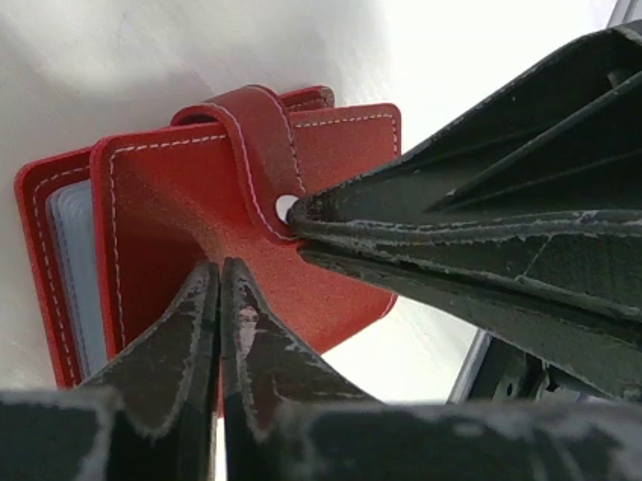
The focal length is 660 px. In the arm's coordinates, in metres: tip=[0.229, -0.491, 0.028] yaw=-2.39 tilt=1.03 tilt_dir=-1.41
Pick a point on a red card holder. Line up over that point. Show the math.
Red card holder: at (191, 179)
Where the gripper would land: (218, 271)
Offset right in the picture ≈ -0.009 m
Offset up in the picture ≈ 0.022 m
Picture right, in the arm's axes = (cos(yaw), sin(yaw)) = (cos(-2.39), sin(-2.39)) = (-0.731, -0.683)
Picture up, in the arm's axes = (-sin(yaw), cos(yaw)) = (0.683, -0.731)
Move = offset right · picture right + offset up · picture up = -0.009 · (-0.731, -0.683) + 0.022 · (0.683, -0.731) = (0.022, -0.010) m
Target = tip + move = (0.229, -0.491) + (0.022, -0.010) = (0.251, -0.501) m
Length of the move = √(0.022² + (-0.010)²) = 0.024 m
Lined up before moving (within 0.02 m)? 0.024 ≥ 0.02, so no
